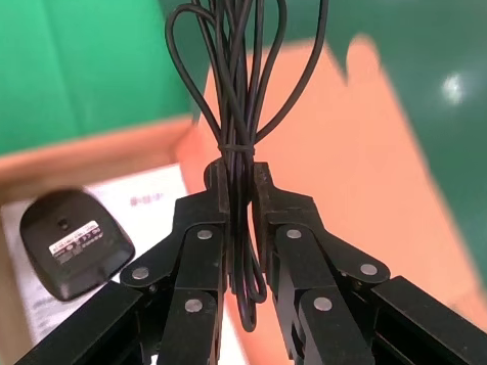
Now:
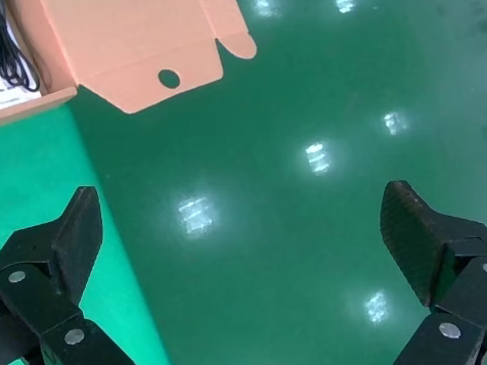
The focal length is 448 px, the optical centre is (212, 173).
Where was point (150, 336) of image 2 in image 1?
out of view
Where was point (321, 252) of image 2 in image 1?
out of view
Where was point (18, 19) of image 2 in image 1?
hidden
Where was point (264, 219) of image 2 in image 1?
out of view
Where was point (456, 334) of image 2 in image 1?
on the gripper
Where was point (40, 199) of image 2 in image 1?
out of view
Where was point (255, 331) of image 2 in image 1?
out of view
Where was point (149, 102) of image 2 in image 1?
out of view
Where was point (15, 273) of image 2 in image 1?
on the gripper
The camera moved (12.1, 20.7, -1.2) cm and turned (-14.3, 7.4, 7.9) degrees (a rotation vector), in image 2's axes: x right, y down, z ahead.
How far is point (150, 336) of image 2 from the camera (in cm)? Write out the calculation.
Match in image 1: out of view, so can't triangulate
Estimated depth ≈ 45.7 cm
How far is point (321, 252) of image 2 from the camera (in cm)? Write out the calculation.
Match in image 1: out of view, so can't triangulate
Estimated depth ≈ 66.8 cm
